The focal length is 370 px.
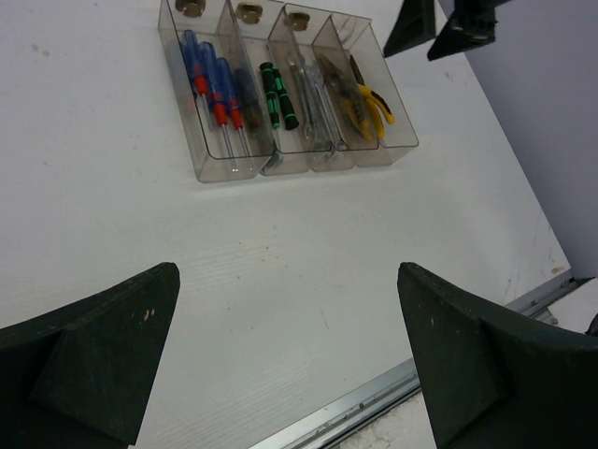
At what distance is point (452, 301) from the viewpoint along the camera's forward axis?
0.098 meters

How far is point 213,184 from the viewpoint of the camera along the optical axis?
0.418 m

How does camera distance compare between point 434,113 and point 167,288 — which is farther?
point 434,113

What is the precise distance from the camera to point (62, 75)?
1.250 ft

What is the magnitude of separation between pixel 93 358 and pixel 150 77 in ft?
1.374

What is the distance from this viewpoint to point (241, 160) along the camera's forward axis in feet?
1.263

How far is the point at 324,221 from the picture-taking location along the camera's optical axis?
471 mm

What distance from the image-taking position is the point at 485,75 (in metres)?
0.812

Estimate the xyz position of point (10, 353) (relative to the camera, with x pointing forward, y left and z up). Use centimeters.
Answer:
(6.4, 5.2, -2.2)

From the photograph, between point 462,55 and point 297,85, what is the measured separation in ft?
1.570

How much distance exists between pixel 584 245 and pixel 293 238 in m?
0.631

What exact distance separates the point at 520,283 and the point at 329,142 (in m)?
0.408

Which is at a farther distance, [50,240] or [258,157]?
[258,157]

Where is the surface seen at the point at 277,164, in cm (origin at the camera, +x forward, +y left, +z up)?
(42.9, 2.9, 7.7)

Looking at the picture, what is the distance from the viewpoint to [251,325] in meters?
0.385

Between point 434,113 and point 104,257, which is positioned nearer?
point 104,257

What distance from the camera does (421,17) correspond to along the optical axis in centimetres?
38.8

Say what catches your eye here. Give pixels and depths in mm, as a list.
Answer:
- bins (229, 168): 397 mm
